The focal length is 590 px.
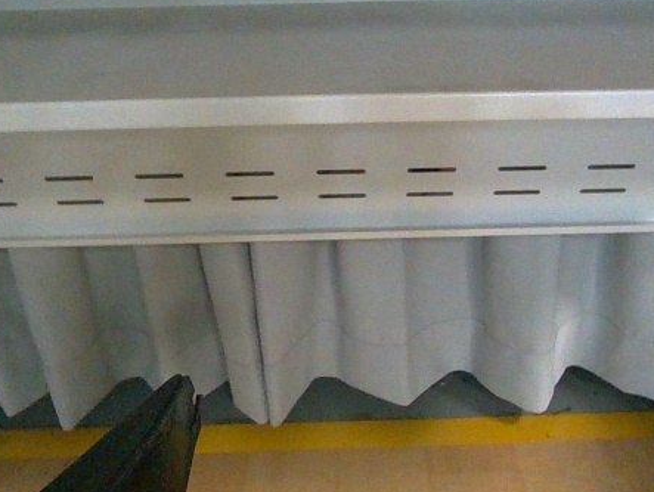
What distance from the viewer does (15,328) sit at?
0.77 metres

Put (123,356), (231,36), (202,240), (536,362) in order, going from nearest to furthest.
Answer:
(231,36), (202,240), (536,362), (123,356)

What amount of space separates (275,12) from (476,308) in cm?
44.0

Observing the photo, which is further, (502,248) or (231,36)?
(502,248)

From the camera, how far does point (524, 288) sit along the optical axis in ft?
2.32

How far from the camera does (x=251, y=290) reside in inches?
26.03

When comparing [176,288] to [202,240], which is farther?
[176,288]

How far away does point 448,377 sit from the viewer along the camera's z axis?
2.621 feet

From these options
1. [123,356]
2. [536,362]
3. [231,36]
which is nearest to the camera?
[231,36]

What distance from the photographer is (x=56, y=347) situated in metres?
0.70

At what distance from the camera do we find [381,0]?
0.54 metres

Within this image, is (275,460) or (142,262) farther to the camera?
(275,460)

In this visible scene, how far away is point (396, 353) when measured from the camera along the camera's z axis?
71.2cm

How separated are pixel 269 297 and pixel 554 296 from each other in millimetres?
354

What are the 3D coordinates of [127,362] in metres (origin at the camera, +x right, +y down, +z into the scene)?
(-0.258, 0.152, 0.776)

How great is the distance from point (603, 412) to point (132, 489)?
2.813 ft

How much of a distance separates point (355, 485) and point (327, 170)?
1.402 feet

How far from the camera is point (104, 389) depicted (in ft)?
2.53

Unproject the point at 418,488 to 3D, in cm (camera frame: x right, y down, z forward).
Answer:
(11.5, 30.3, 72.8)

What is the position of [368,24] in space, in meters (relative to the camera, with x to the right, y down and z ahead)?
(0.035, -0.186, 0.493)

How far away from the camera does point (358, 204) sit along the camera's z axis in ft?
1.84

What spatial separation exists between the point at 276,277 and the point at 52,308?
27.2 centimetres

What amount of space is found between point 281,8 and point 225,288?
305 mm
